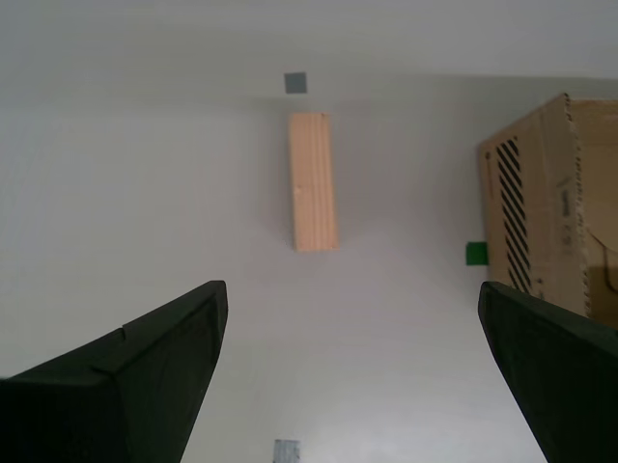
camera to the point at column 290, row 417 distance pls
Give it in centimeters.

37 cm.

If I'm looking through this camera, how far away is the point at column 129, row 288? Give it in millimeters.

371 mm.

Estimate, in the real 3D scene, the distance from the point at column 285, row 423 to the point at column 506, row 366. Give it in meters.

0.33 m.

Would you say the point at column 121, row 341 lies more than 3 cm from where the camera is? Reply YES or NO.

YES.

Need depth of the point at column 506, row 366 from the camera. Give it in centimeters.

9 cm.

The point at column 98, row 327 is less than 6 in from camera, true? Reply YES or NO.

NO.

